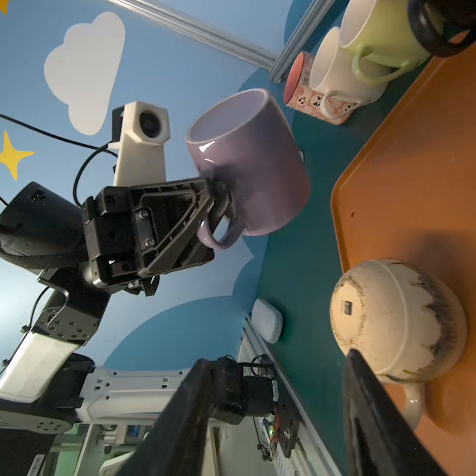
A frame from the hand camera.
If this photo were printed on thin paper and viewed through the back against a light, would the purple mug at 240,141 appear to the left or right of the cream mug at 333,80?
Right
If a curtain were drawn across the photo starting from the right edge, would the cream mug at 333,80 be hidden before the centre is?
Yes
